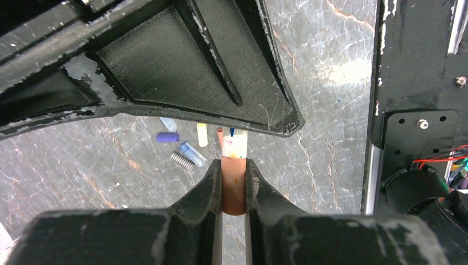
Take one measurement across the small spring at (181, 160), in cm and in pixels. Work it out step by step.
True span ~ 3.5 cm
Edge pixels: (172, 154), (192, 167)
Span in the image = sqrt((192 - 172)**2 + (167 - 154)**2) = 24 px
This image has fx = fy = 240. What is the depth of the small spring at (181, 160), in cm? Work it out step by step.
Distance = focal length * true span / span in the image = 240 * 3.5 / 24 = 35.0 cm
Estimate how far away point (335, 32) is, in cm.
25.0
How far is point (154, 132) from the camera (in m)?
0.341
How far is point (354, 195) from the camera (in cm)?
32.7
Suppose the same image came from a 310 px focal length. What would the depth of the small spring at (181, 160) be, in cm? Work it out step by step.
Distance = focal length * true span / span in the image = 310 * 3.5 / 24 = 45.2 cm
